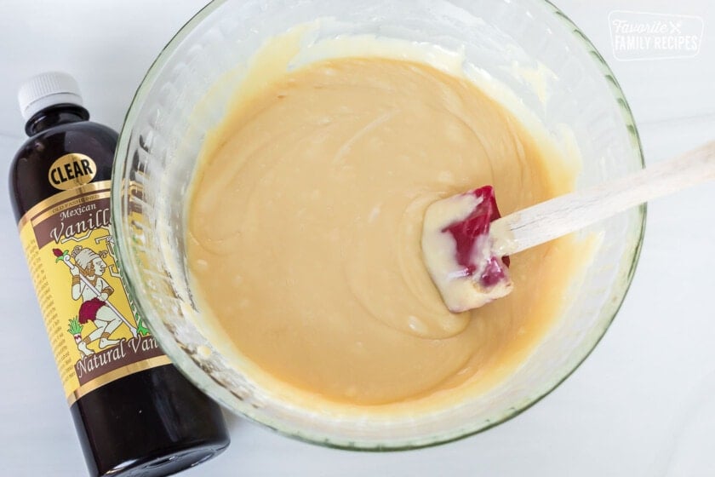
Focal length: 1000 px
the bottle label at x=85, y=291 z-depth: 45 centimetres
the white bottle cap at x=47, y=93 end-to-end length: 3 centimetres
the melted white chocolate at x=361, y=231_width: 17 centimetres
